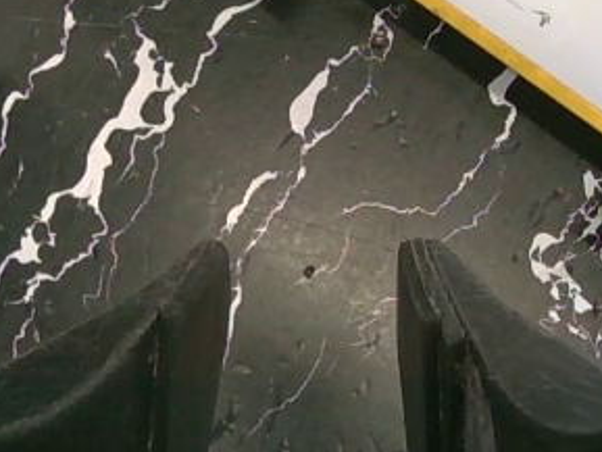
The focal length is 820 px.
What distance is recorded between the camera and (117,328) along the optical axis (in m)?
0.099

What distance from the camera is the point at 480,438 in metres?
0.070

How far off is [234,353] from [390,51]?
4.76 inches

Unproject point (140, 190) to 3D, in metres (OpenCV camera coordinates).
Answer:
(-0.056, -0.013, 0.291)

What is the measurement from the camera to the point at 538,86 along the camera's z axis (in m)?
0.269

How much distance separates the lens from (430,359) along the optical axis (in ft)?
0.327

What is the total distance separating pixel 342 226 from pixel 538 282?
0.071 meters

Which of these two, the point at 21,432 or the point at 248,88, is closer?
the point at 21,432

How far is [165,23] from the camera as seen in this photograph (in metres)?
0.300

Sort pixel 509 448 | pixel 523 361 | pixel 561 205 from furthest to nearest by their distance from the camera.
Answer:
pixel 561 205
pixel 523 361
pixel 509 448

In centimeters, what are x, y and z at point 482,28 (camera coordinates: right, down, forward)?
(6.1, -6.6, 26.7)

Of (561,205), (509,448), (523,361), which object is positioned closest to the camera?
(509,448)

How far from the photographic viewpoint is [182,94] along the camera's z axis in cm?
29.6

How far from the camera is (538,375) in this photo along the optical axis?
82 millimetres

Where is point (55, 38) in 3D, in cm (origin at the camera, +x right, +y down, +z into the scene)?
(-8.9, -6.8, 30.0)

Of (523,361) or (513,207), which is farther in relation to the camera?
(513,207)

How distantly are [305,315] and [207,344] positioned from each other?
0.157 metres

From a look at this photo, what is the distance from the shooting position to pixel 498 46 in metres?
0.267

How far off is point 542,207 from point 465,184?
0.029 meters

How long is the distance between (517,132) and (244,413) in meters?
0.137

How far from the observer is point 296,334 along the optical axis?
283mm

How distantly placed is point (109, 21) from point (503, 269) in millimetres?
168

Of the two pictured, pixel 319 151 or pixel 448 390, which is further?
pixel 319 151
